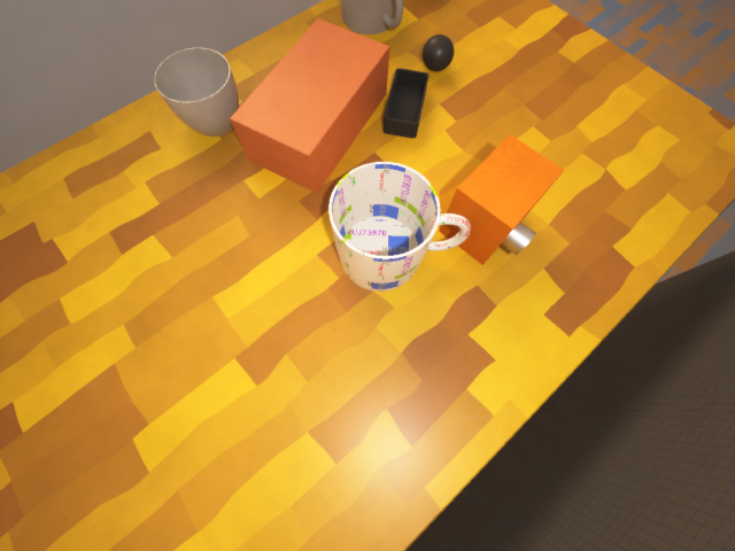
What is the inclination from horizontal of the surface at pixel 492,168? 0°
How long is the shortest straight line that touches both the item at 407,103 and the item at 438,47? 0.023 meters
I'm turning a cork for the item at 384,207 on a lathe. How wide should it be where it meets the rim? 0.092 meters
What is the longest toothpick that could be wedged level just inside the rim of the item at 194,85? 0.082 meters
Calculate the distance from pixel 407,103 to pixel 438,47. 0.079 meters
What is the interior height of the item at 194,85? 0.066 meters
